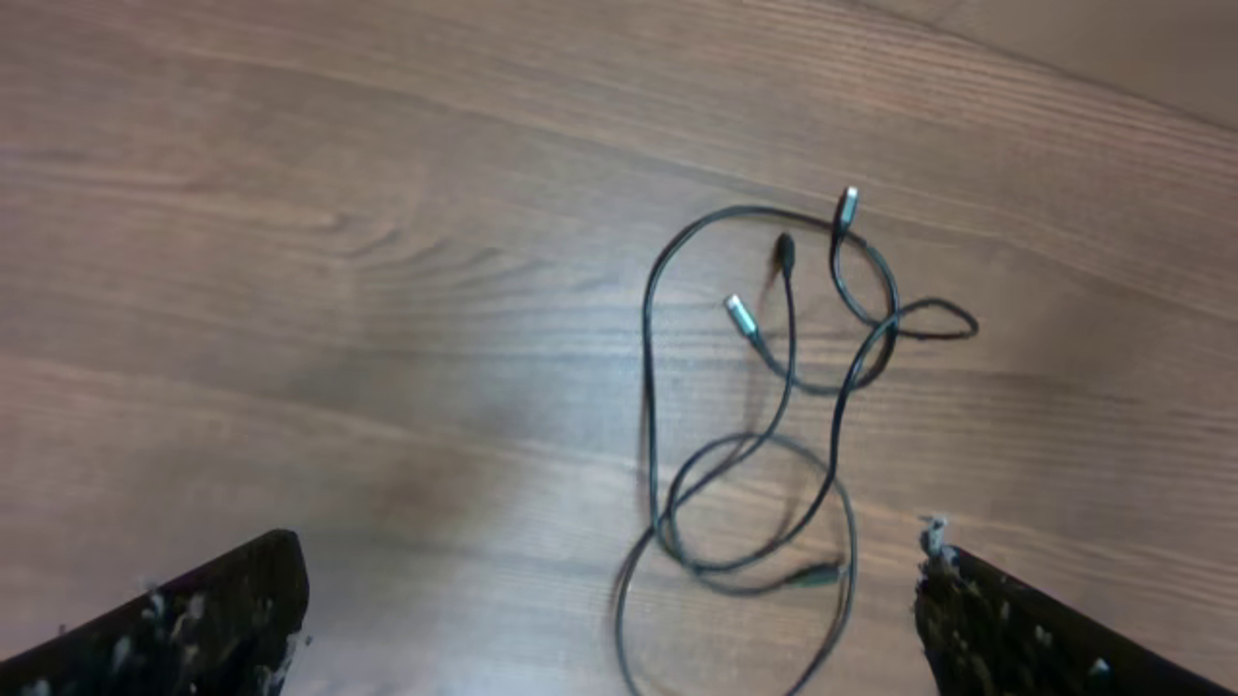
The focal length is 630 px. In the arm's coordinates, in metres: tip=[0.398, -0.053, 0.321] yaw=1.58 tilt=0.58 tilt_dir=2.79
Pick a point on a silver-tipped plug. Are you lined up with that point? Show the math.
Silver-tipped plug: at (737, 310)
Spot straight below the gripper: (508, 437)
Error right in the image ≈ 0.160 m
Error up in the image ≈ 0.090 m
Image right, in the arm's axes = (cos(yaw), sin(yaw)) = (cos(1.58), sin(1.58)) = (-0.009, 1.000)
Image up, in the arm's axes = (-sin(yaw), cos(yaw)) = (-1.000, -0.009)
Move = error right * image right + error up * image up = 0.160 * (-0.009, 1.000) + 0.090 * (-1.000, -0.009) = (-0.091, 0.159) m
Goal = tip + move = (0.398, -0.053) + (-0.091, 0.159) = (0.307, 0.106) m
Distance to move = sqrt((-0.091)^2 + 0.159^2) = 0.183 m
Lined up (within 0.02 m)? 0.183 >= 0.02, so no
